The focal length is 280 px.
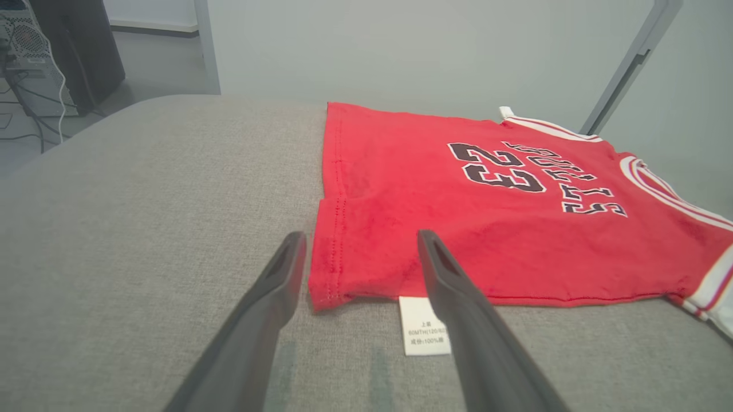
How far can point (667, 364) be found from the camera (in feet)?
0.52

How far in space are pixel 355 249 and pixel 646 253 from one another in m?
0.23

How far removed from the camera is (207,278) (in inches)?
6.43

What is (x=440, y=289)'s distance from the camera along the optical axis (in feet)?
0.26

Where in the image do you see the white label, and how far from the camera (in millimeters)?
[422,327], 154 millimeters

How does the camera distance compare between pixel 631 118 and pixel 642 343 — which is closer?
pixel 642 343

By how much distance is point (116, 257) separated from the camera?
0.17 m

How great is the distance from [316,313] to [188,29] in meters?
2.74

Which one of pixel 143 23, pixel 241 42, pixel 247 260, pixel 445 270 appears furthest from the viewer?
pixel 143 23

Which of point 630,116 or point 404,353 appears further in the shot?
point 630,116

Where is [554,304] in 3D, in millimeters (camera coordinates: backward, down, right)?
(-175, 65, 119)

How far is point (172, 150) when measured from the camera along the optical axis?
10.37 inches

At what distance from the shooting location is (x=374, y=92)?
0.69 meters

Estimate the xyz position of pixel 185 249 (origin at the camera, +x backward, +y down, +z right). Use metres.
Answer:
(-0.176, 0.031, -0.112)

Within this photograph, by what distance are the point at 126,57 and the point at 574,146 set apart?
2459 mm

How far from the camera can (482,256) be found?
19.2 cm

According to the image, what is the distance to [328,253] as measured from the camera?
166 millimetres
